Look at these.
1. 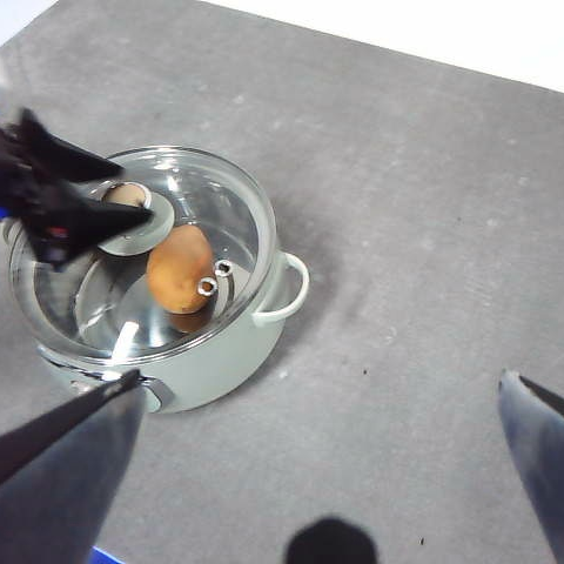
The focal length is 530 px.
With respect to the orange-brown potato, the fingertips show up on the right side of the frame.
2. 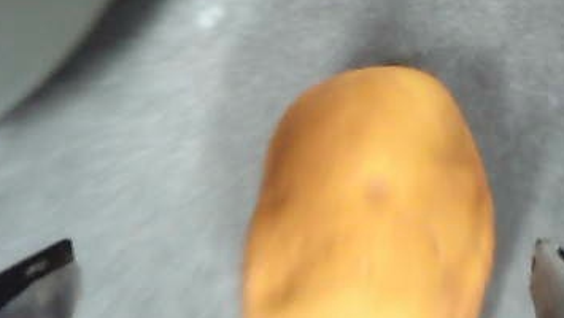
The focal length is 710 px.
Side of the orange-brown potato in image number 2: right.
